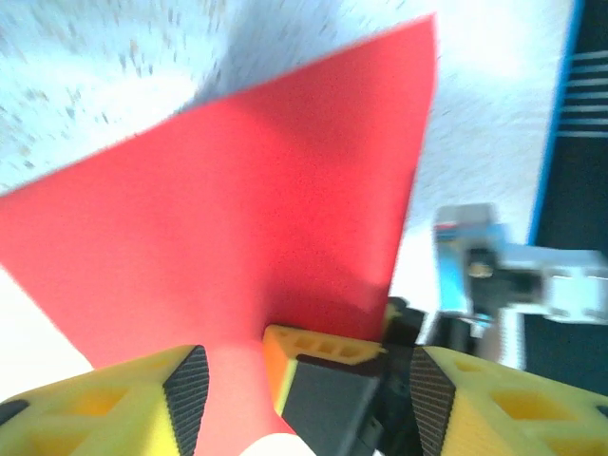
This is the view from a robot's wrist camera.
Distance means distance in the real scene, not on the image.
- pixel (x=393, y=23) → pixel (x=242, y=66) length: 12.5 cm
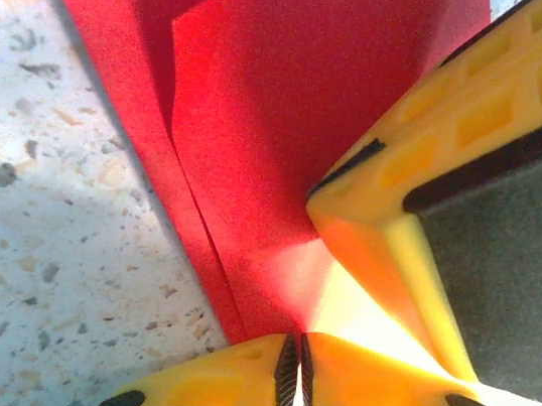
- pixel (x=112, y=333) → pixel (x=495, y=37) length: 8.3 cm
